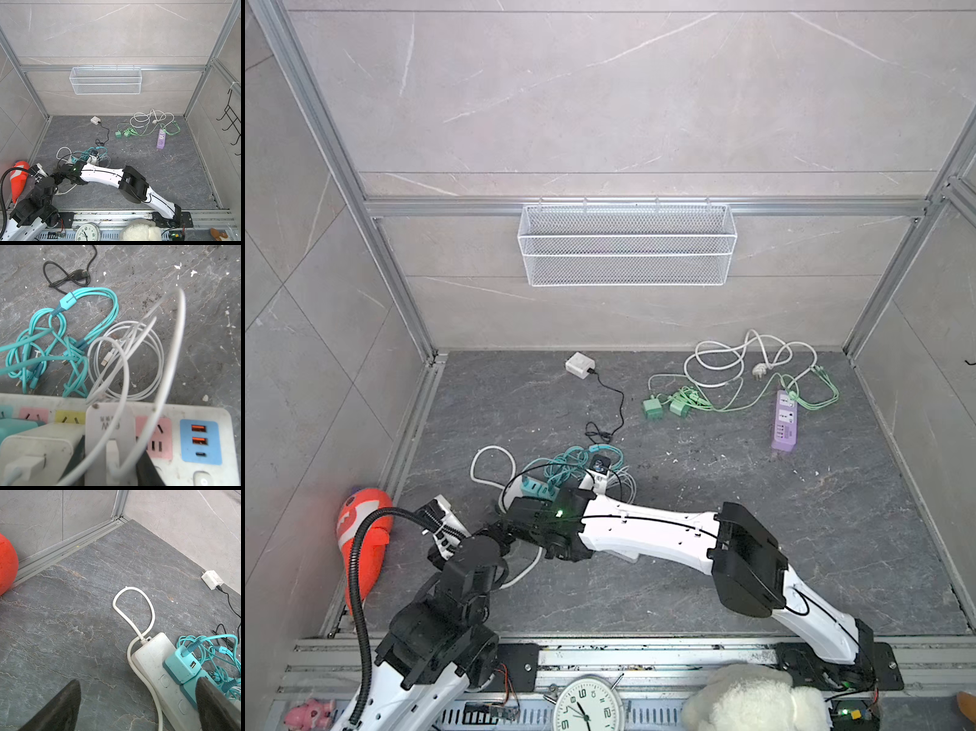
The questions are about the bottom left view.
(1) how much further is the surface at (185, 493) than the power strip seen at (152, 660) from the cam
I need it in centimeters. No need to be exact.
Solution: 22
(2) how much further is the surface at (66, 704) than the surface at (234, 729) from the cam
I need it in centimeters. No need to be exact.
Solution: 3
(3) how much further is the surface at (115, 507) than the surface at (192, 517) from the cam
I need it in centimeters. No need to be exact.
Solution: 9
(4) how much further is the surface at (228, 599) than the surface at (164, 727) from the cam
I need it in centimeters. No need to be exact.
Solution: 25
